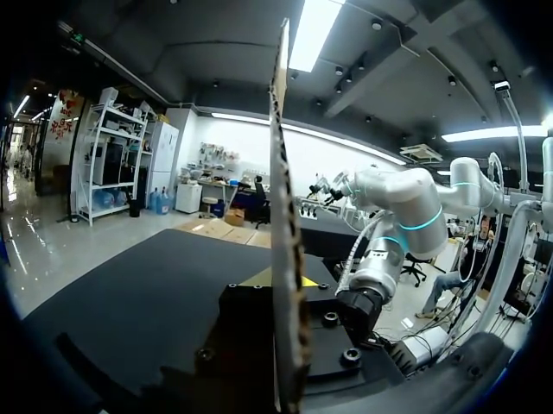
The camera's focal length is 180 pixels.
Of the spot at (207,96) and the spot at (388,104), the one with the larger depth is the spot at (207,96).
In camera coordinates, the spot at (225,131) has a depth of 466 cm.
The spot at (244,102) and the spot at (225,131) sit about 99 cm from each other.
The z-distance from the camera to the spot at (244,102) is 417 cm.
